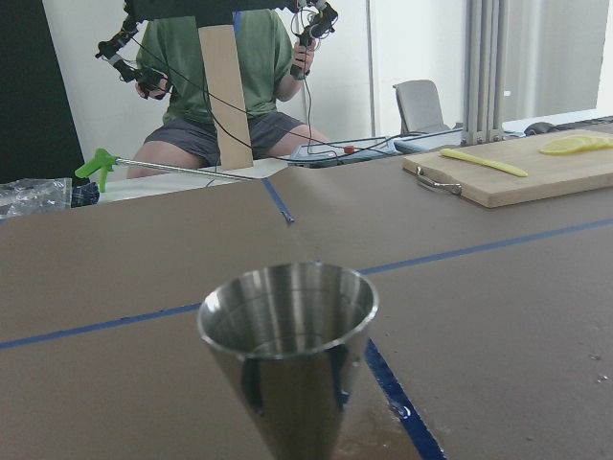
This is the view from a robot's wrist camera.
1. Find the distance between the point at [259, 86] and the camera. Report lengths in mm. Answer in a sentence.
The depth is 1696 millimetres.
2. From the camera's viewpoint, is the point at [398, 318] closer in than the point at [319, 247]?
yes
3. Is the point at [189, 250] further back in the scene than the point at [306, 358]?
yes
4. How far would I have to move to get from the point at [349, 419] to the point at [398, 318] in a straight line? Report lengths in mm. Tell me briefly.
Somewhere around 99 millimetres.
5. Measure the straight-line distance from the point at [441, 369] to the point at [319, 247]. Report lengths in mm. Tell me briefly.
~209 millimetres
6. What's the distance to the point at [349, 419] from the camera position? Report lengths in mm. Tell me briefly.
Around 231 millimetres.
